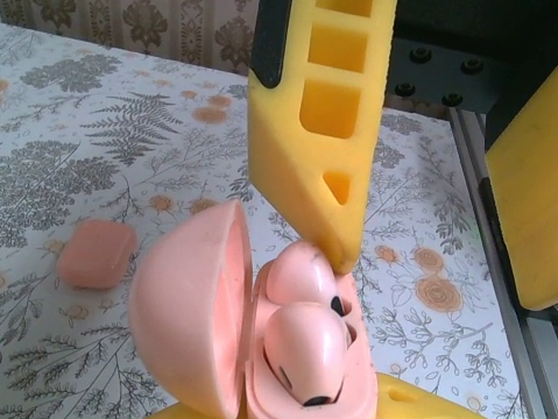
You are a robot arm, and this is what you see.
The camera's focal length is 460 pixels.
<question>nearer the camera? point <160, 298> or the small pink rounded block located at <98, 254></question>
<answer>point <160, 298></answer>
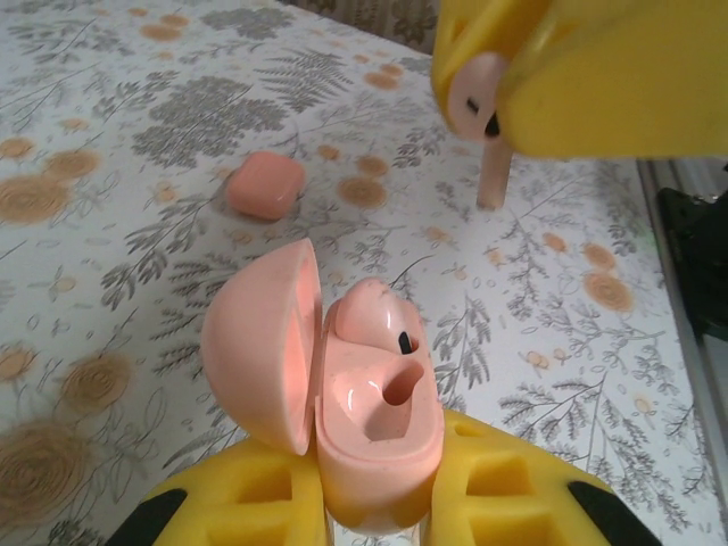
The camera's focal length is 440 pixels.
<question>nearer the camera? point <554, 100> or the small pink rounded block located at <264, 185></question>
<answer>point <554, 100></answer>
